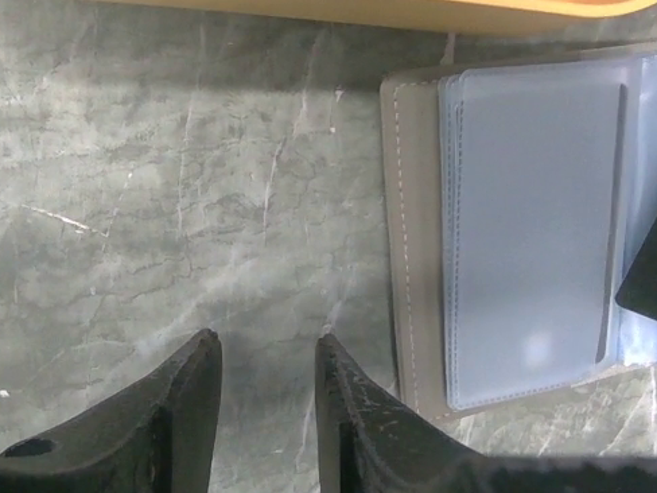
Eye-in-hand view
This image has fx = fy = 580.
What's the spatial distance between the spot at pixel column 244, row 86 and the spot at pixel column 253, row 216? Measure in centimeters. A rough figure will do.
approx 3 centimeters
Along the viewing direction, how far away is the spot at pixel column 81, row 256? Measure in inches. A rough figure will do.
Close to 6 inches.
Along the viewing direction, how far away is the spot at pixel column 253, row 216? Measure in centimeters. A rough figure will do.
The spot at pixel column 253, row 216 sits about 16 centimeters away.
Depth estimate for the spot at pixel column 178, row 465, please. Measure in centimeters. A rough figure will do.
Approximately 9 centimeters.
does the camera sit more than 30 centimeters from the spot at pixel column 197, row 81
no
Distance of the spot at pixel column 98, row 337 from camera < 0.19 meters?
yes
